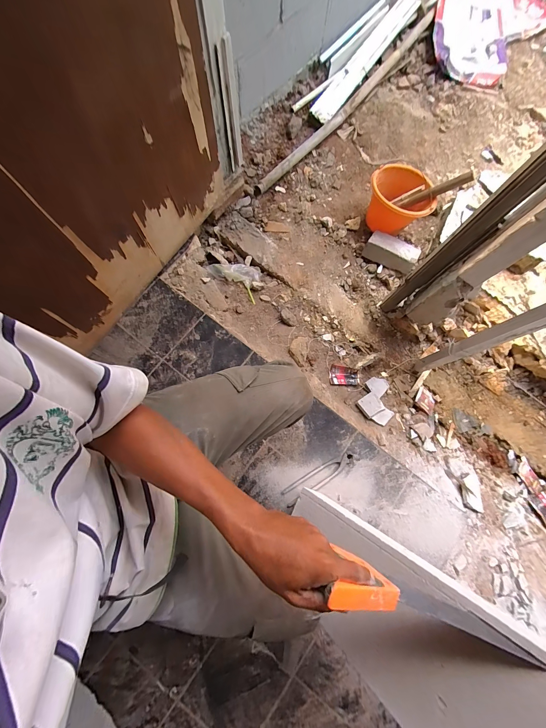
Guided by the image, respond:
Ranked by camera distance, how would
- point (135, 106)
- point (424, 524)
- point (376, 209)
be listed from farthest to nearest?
1. point (376, 209)
2. point (424, 524)
3. point (135, 106)

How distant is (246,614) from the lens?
447 millimetres

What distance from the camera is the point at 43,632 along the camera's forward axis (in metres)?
0.192

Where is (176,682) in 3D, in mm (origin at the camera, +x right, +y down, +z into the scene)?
(-232, 769, 648)

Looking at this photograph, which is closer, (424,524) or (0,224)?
(0,224)

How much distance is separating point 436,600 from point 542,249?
4.265ft

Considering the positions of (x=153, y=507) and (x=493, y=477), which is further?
(x=493, y=477)

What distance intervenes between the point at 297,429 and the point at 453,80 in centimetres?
185.6

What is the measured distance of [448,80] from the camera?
4.301 feet

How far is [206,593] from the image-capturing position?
436mm

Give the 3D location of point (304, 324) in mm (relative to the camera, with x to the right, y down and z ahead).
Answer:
(119, -147, 1007)

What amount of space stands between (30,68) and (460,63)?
1.925 meters

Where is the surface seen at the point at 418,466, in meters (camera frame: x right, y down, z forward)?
(0.453, 0.320, 0.837)

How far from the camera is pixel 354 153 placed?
1216 millimetres

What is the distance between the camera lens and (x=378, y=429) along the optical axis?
2.888 feet

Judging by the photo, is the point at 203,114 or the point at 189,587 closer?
the point at 189,587

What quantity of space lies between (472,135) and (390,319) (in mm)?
1092

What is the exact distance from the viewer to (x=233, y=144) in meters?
0.882

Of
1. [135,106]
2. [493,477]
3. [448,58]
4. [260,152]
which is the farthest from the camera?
[448,58]

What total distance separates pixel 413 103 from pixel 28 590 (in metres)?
2.007

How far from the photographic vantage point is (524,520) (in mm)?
848

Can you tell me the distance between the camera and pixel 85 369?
0.886 feet

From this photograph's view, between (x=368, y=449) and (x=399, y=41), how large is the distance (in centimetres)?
194.0
